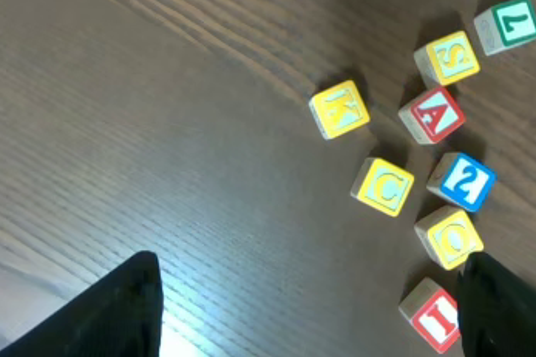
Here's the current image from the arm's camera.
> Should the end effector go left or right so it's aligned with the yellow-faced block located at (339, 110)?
Right
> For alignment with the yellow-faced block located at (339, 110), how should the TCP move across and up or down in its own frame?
Right by 0.8 in, down by 3.0 in
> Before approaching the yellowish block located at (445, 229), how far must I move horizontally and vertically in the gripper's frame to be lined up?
Right by 3.6 in, down by 5.7 in
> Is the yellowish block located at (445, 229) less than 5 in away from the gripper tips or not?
No
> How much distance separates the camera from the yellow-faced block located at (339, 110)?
Around 13.0 in
